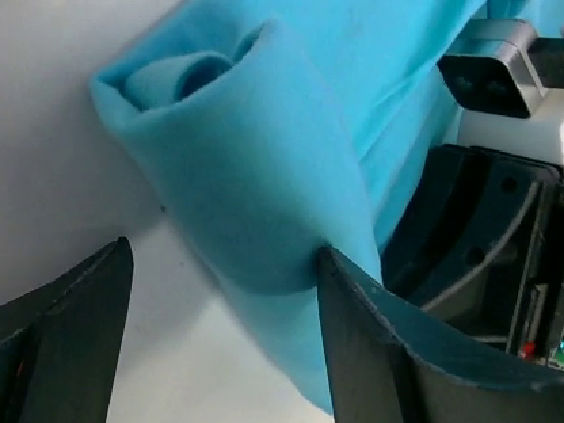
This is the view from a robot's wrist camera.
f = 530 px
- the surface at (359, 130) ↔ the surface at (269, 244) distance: 0.09 meters
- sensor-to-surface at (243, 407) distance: 0.23 meters
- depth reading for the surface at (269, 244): 0.15 meters
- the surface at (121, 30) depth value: 0.13 meters
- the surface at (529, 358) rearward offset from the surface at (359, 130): 0.03 meters
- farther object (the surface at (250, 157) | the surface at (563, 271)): The surface at (563, 271)
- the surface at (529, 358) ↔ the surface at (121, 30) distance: 0.23 meters
